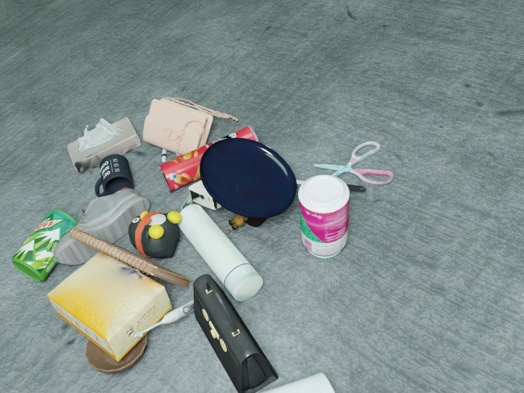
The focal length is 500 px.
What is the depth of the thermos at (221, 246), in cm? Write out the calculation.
Edges: (182, 209), (254, 295)
Physical size across the line of sight: about 22.5 cm
Apparent size = sqrt((254 - 182)^2 + (295 - 209)^2) = 112 px
Distance from the camera = focal length * physical size / apparent size = 500 * 22.5 / 112 = 100.4 cm
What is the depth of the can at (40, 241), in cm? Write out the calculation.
Edges: (69, 214), (24, 274)
Physical size across the line of sight: about 16.3 cm
Apparent size = sqrt((69 - 24)^2 + (274 - 214)^2) = 75 px
Distance from the camera = focal length * physical size / apparent size = 500 * 16.3 / 75 = 108.7 cm
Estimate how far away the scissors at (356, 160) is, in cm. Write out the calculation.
Edges: (314, 164), (393, 177)
Physical size across the line of sight: about 17.7 cm
Apparent size = sqrt((393 - 314)^2 + (177 - 164)^2) = 80 px
Distance from the camera = focal length * physical size / apparent size = 500 * 17.7 / 80 = 110.6 cm
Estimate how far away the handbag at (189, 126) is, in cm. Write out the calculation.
Edges: (143, 139), (236, 118)
Physical size across the line of sight: about 24.3 cm
Apparent size = sqrt((236 - 143)^2 + (139 - 118)^2) = 95 px
Distance from the camera = focal length * physical size / apparent size = 500 * 24.3 / 95 = 127.9 cm
